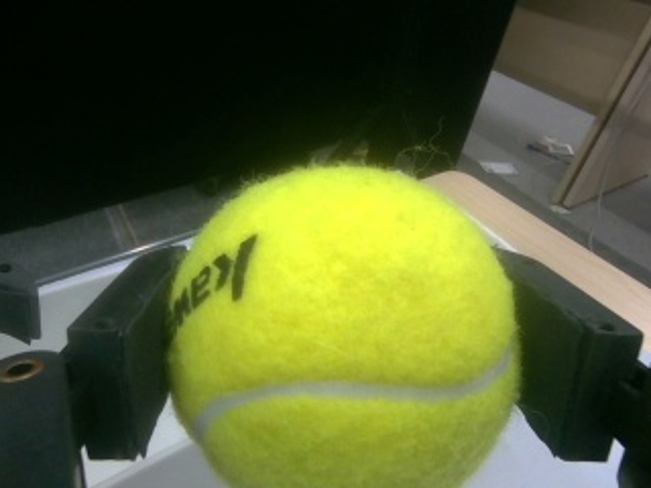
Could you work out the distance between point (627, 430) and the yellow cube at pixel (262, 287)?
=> Not in the image.
